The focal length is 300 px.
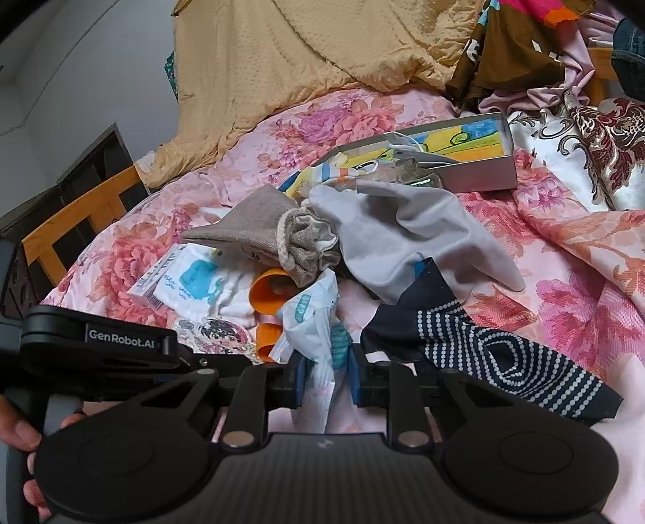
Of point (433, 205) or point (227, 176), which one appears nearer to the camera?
point (433, 205)

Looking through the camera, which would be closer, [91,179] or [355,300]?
[355,300]

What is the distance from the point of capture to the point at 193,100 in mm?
963

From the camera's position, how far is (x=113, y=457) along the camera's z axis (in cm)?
3.9

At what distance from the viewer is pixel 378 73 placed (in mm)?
578

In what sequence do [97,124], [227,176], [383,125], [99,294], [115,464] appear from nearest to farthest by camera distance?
[115,464] → [99,294] → [383,125] → [227,176] → [97,124]

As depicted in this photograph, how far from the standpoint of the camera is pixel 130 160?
1.375 meters

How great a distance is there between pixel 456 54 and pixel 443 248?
655mm

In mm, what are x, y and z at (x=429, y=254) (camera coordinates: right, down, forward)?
(62, -15, 174)

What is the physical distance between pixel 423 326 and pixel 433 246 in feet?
0.167

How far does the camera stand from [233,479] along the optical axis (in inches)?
1.68

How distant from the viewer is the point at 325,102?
2.243 feet

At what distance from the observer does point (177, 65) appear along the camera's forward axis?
3.072 feet

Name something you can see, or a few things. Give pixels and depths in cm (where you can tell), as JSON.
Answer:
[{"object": "beige drawstring pouch", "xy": [262, 233], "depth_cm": 21.3}, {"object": "shallow grey box", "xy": [475, 177], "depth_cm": 27.0}, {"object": "grey cloth", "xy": [404, 226], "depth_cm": 20.3}, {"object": "navy dotted sock", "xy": [503, 362], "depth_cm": 13.5}, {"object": "wooden rail", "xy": [72, 218]}, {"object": "yellow blanket", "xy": [302, 60], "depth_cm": 73.8}]

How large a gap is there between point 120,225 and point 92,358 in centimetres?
43.2

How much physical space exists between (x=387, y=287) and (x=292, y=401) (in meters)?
0.113

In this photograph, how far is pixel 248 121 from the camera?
30.20 inches

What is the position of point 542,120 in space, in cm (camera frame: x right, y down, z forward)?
(33.4, -24.5, 32.2)
